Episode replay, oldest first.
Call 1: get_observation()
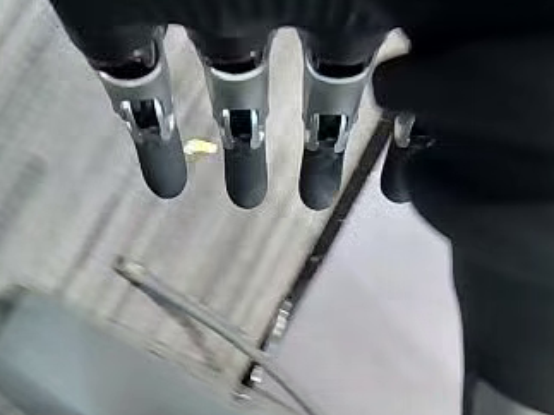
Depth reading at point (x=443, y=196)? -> 3 inches
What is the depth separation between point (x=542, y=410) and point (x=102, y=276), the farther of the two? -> 27 inches
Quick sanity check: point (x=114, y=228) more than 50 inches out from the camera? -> No
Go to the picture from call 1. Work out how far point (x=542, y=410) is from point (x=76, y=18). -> 4 inches
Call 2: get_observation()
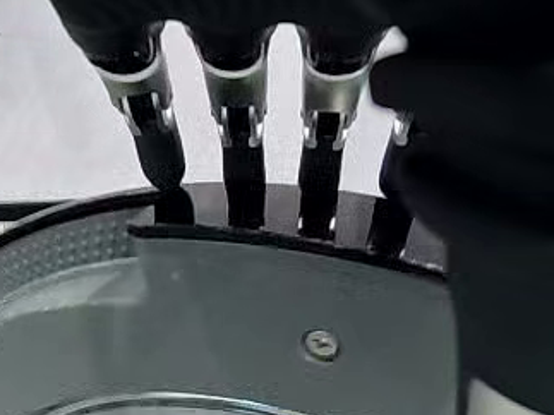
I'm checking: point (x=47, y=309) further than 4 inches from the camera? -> Yes
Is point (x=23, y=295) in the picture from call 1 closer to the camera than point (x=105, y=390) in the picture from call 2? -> No
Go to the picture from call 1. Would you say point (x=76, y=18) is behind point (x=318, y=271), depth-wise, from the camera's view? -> No
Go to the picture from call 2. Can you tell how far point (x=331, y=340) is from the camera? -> 5 inches
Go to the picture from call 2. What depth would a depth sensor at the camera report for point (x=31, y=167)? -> 41 inches
